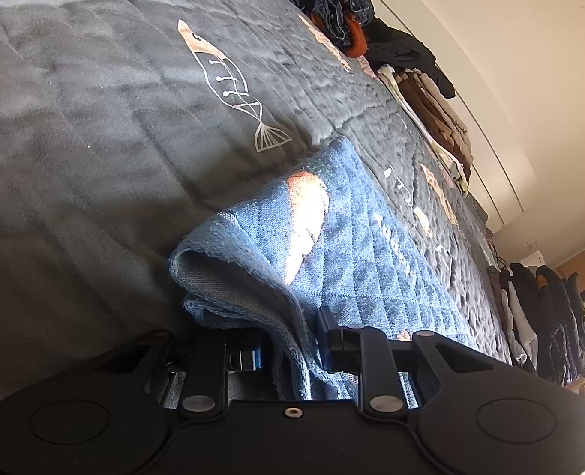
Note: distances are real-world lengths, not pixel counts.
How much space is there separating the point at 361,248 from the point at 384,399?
139 millimetres

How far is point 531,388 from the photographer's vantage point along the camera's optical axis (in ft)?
0.188

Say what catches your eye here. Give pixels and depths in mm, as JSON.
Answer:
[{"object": "blue quilted garment", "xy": [354, 261], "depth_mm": 188}, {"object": "grey quilted bedspread", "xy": [70, 132], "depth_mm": 105}]

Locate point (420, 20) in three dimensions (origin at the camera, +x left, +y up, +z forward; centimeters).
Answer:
(-72.8, 123.3, 141.3)

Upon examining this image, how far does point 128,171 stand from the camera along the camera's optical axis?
12.3 centimetres

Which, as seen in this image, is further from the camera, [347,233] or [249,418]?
[347,233]

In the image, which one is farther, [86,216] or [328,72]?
[328,72]

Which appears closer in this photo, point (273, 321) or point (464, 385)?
point (464, 385)

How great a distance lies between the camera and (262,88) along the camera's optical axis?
0.267 meters

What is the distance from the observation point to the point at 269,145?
0.747ft

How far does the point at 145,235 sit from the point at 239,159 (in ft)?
0.298

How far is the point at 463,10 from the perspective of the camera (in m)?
1.327

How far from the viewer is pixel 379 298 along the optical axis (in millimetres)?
193

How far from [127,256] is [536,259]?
211.4cm

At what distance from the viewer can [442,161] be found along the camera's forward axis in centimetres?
135.1

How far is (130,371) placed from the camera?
0.078 m

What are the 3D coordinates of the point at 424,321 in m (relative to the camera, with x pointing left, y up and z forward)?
(-0.101, -0.064, 0.225)

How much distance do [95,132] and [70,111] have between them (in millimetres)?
17
